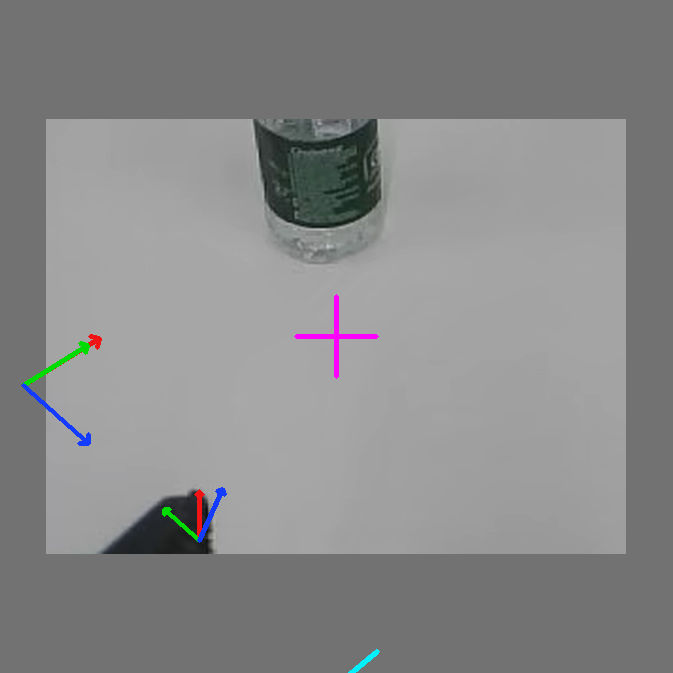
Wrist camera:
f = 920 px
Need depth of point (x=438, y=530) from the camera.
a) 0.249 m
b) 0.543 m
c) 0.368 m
c) 0.368 m

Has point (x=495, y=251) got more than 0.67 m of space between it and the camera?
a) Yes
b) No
b) No

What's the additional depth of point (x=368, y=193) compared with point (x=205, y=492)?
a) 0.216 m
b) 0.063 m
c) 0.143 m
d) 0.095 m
b) 0.063 m

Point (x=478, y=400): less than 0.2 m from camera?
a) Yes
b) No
b) No

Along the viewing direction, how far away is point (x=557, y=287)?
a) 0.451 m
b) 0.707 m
a) 0.451 m

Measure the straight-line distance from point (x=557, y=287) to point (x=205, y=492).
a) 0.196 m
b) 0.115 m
a) 0.196 m

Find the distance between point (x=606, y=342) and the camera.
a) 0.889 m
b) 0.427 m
b) 0.427 m

